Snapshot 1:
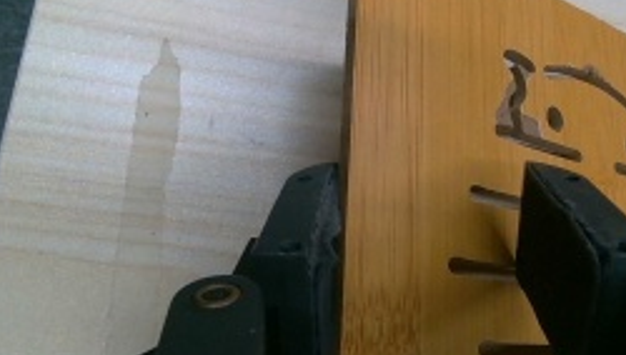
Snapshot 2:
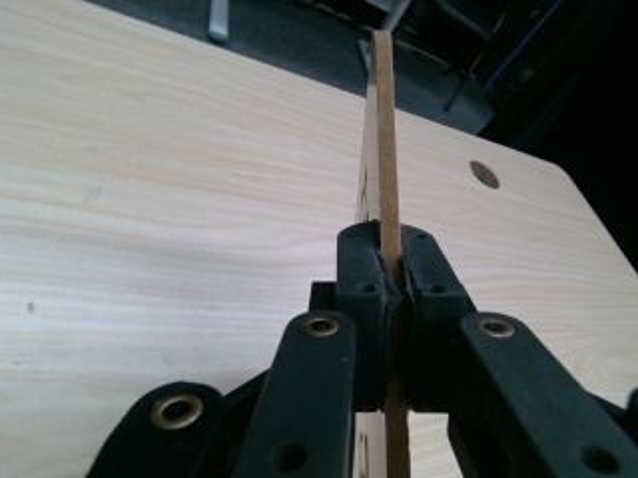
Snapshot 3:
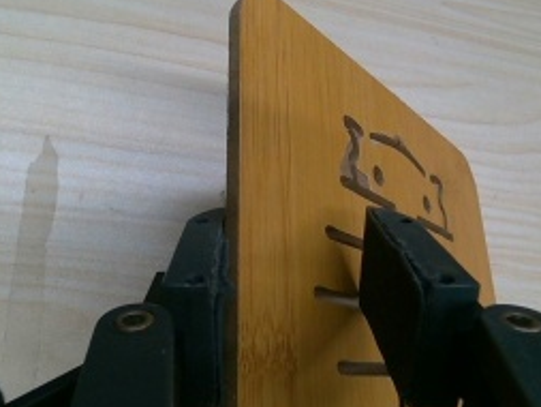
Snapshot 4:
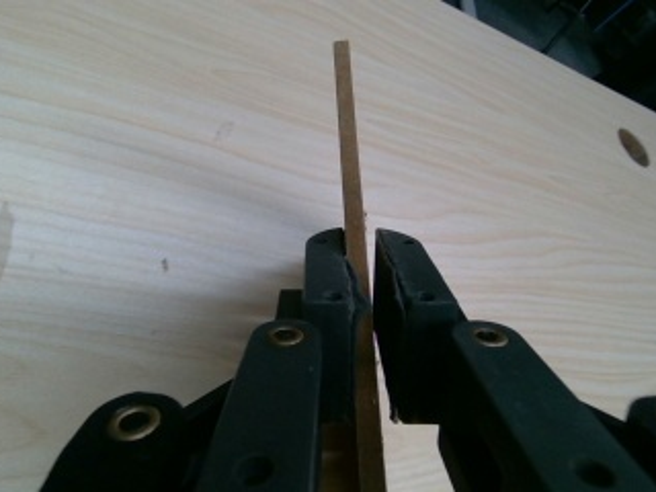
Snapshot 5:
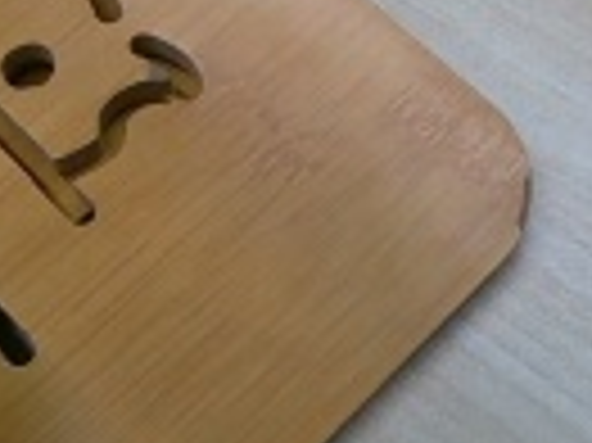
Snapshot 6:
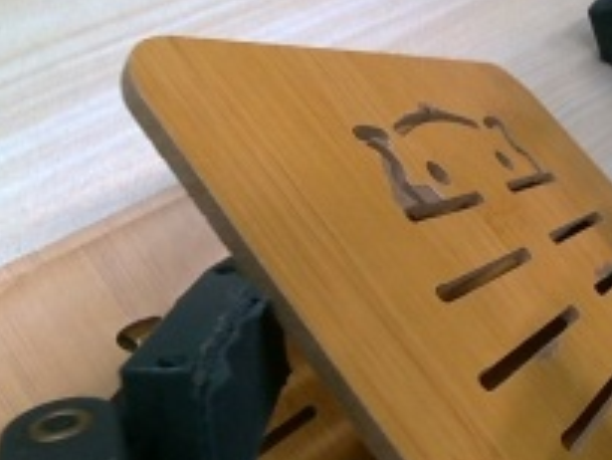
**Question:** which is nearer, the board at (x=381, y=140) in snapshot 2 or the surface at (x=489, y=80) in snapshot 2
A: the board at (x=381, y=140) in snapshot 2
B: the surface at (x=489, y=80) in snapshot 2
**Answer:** A

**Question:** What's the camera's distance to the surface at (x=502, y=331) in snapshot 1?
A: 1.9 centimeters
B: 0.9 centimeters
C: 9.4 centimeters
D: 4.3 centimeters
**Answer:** C

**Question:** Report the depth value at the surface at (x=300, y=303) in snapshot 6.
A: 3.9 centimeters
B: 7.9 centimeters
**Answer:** B

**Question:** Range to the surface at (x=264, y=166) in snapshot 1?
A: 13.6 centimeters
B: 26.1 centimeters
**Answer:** A

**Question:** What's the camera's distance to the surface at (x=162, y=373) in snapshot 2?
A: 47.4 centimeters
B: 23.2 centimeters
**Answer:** B

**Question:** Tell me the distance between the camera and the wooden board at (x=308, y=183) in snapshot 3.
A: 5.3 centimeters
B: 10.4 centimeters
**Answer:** B

